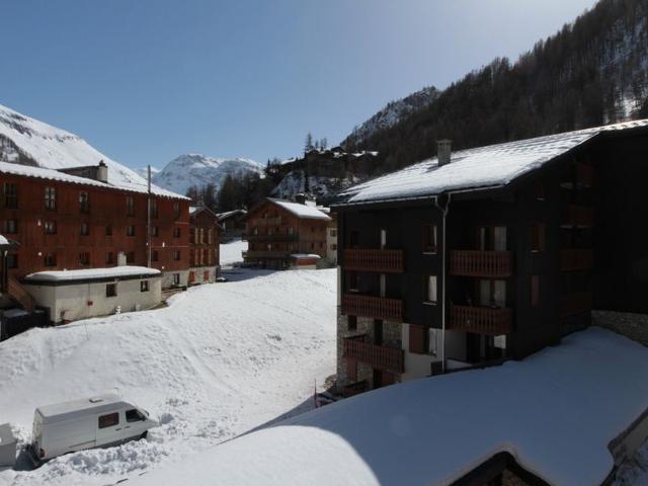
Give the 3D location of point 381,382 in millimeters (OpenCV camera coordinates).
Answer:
(2960, 7204, 21781)

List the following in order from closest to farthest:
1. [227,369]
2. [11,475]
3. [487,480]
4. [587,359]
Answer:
[487,480]
[11,475]
[587,359]
[227,369]

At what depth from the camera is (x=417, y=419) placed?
12.3 metres

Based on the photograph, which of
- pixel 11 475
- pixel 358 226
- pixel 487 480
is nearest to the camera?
pixel 487 480

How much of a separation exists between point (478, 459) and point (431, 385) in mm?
4695

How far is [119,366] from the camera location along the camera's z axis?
24609mm

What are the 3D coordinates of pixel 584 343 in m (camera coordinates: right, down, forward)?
(12.50, 4.83, 20.17)

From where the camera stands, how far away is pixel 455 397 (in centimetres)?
1389

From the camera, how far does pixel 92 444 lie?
17.0m

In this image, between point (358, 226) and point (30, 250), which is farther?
point (30, 250)

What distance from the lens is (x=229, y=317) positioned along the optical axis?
32.7 meters

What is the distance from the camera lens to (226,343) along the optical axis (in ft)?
96.3

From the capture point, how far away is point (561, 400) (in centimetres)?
1433

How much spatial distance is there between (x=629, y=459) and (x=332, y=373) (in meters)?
15.4

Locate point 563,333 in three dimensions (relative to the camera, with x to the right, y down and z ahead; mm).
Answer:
(12276, 4646, 21578)

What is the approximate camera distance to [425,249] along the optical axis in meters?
19.1

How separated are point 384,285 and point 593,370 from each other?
31.3 feet

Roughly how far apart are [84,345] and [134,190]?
1544cm

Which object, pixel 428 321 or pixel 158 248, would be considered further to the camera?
pixel 158 248

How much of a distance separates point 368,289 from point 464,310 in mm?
5589

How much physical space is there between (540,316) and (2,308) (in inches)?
1260

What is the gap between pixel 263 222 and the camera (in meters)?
59.5

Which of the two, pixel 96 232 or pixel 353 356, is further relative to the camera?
pixel 96 232
